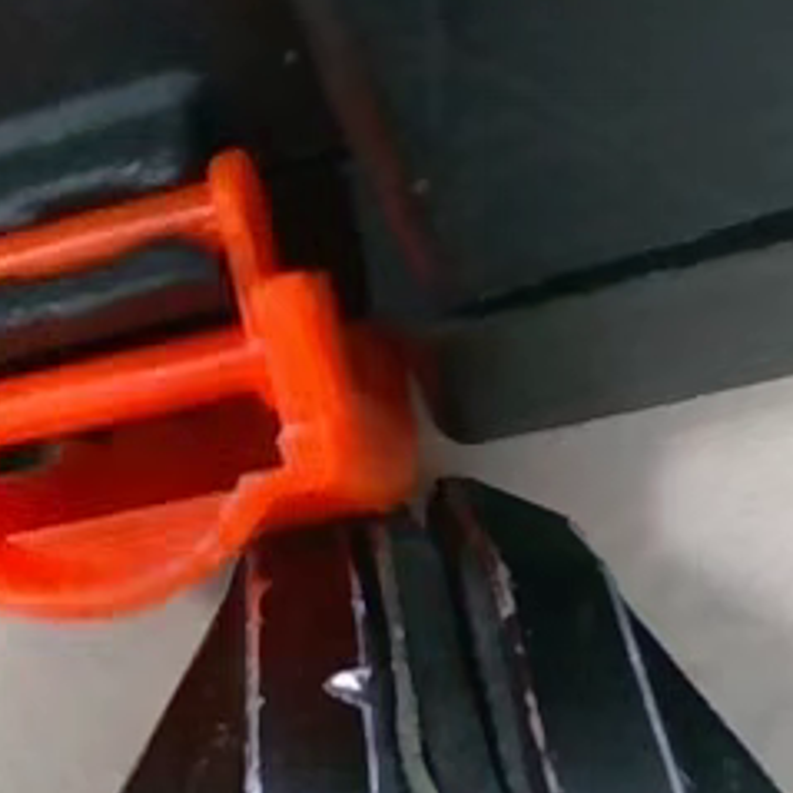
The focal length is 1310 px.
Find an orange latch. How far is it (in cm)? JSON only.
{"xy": [194, 442], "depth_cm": 7.4}
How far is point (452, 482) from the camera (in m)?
0.094
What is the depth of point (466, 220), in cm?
7.1
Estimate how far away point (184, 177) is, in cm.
6.9
